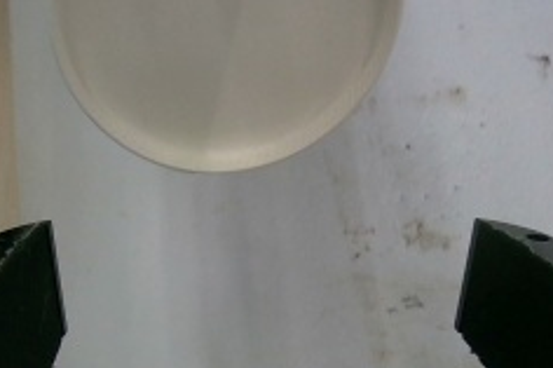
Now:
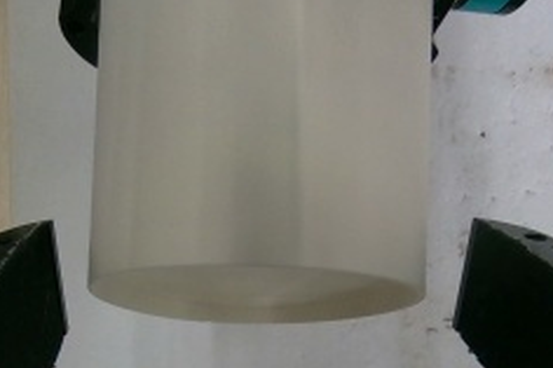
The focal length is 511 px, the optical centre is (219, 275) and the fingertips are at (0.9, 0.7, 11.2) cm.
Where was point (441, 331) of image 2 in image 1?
[401, 311]
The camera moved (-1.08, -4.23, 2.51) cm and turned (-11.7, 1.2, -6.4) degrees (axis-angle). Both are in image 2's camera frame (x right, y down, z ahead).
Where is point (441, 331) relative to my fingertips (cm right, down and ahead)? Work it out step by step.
Same point in image 1: (401, 311)
Lens distortion: small
Without the rotation = (401, 311) rotated by (11.7, -1.2, 6.4) degrees = (390, 226)
Parallax in y = 226 − 331 = -105 px
Pixels from centre = 226 − 275 = -49 px
Depth = (focal length × move down − pixels from centre × move ahead) / parallax = (511 × (-4.23) − (-49) × 2.51) / (-105) = (-2161.53 − (-122.99)) / (-105) = -2038.54 / (-105) = 19.4 cm
Right of the camera = (x − centre x) × depth / focal length = (441 − 219) × 19.4 / 511 = 8.4 cm
Down from the camera = (y − centre y) × depth / focal length = (331 − 275) × 19.4 / 511 = 2.1 cm
Offset = (right, down, depth) − fingertips = (8.4, 2.1, 19.4) − (0.9, 0.7, 11.2) = (7.5, 1.4, 8.2) cm
Between the fingers? no
